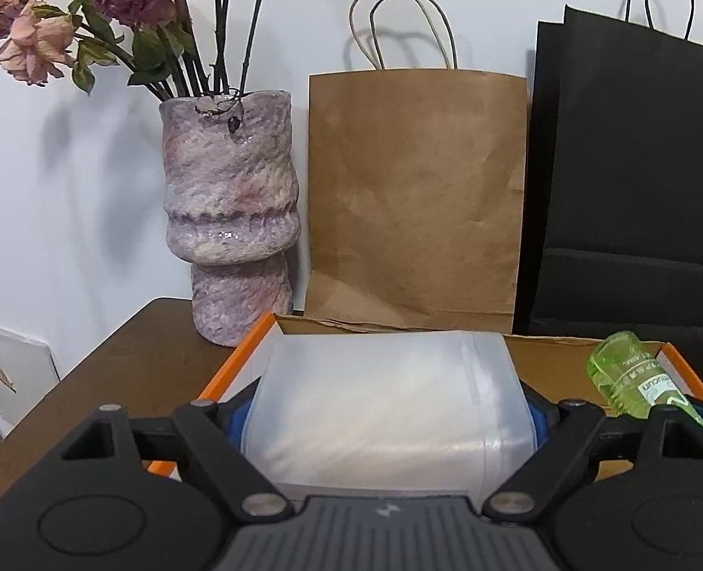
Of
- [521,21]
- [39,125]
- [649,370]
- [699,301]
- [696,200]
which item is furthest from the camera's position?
[39,125]

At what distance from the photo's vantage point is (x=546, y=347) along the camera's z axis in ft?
0.98

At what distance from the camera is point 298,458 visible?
0.10 m

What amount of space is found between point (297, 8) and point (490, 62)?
0.682ft

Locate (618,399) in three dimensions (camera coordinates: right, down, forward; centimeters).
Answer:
(11.7, 5.2, 15.6)

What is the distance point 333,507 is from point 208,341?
0.39 meters

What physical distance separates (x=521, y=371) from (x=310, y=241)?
238mm

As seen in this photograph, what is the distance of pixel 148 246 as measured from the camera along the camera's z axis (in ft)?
1.71

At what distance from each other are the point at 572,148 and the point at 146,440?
326 mm

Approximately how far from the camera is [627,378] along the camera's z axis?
0.511 feet

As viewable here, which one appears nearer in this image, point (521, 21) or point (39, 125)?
point (521, 21)

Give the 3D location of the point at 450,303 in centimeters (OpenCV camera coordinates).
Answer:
(9.0, 1.6, 37.8)

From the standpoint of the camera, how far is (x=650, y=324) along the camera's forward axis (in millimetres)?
316

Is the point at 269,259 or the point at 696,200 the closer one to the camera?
the point at 696,200

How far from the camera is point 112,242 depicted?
533 mm

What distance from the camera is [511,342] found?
0.30 m

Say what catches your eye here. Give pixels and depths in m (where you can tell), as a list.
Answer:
- translucent white plastic container (387,403)
- dark brown wooden table (125,352): 0.398 m

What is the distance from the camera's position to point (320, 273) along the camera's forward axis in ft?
1.42
